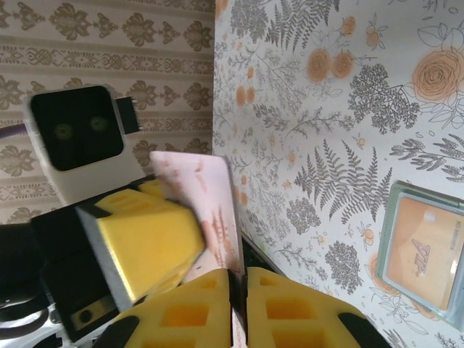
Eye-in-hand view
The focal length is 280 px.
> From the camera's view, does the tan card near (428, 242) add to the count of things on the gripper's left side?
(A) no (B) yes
A
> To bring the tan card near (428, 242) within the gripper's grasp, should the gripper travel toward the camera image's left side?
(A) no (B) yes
A
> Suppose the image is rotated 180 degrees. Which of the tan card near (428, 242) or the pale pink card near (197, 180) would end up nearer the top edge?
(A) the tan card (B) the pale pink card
A
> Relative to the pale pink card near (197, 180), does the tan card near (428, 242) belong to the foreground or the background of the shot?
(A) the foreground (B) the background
B
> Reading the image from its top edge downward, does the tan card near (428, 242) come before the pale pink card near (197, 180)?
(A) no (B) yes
A
